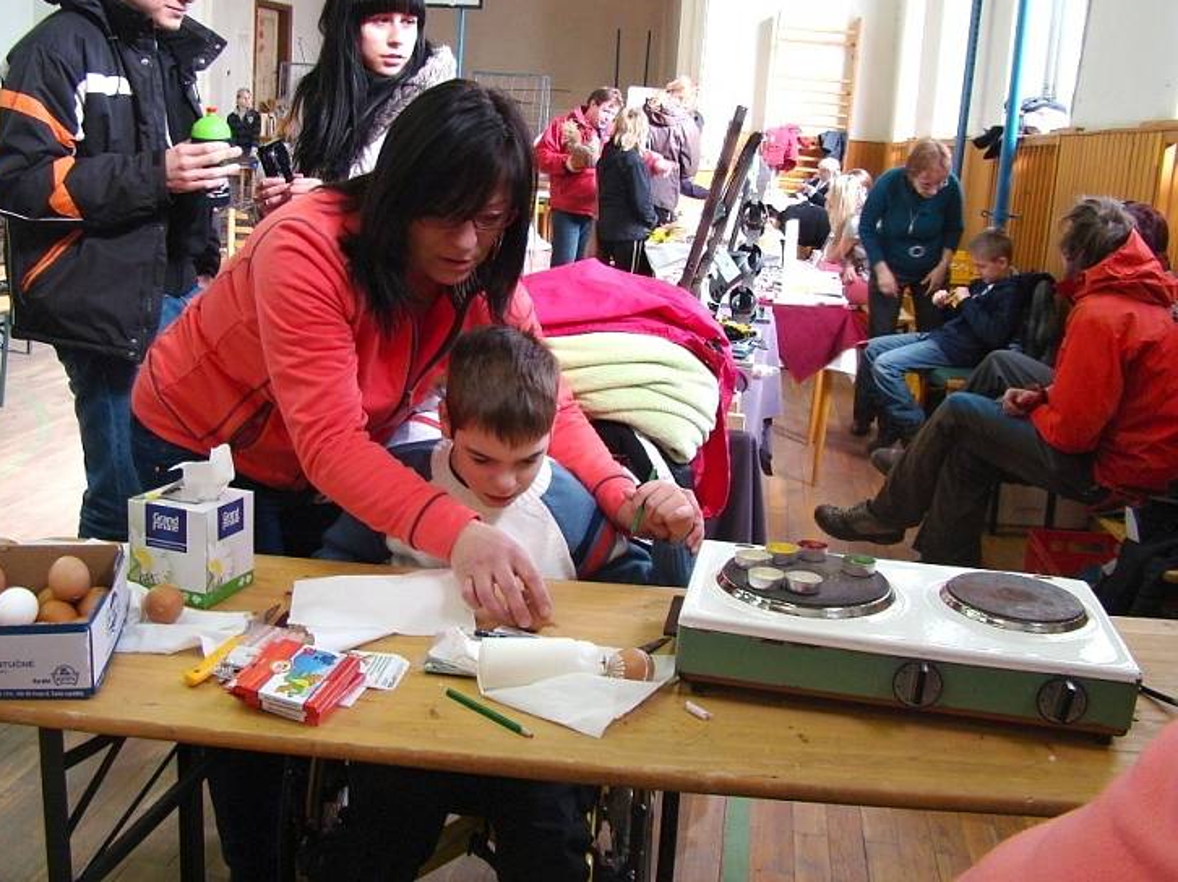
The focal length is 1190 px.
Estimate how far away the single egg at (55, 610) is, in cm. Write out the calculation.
Opposite edges: (37, 617), (78, 617)
Real span across the line of sight ≈ 4.0 cm
Apparent span = 78 - 37 = 41 px
Depth = focal length × real span / apparent span = 1190 × 4.0 / 41 = 116.1 cm
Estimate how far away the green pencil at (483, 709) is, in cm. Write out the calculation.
Opposite edges: (445, 689), (532, 736)
Real span across the line of sight ≈ 9.3 cm
Apparent span = √((532 - 445)² + (736 - 689)²) = 99 px
Depth = focal length × real span / apparent span = 1190 × 9.3 / 99 = 111.8 cm
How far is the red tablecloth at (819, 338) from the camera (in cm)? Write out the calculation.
Opposite edges: (776, 336), (865, 336)
Real span across the line of sight ≈ 33.7 cm
Apparent span = 865 - 776 = 89 px
Depth = focal length × real span / apparent span = 1190 × 33.7 / 89 = 450.6 cm
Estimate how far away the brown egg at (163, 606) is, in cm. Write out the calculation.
Opposite edges: (141, 605), (185, 605)
Real span across the line of sight ≈ 4.6 cm
Apparent span = 185 - 141 = 44 px
Depth = focal length × real span / apparent span = 1190 × 4.6 / 44 = 124.4 cm
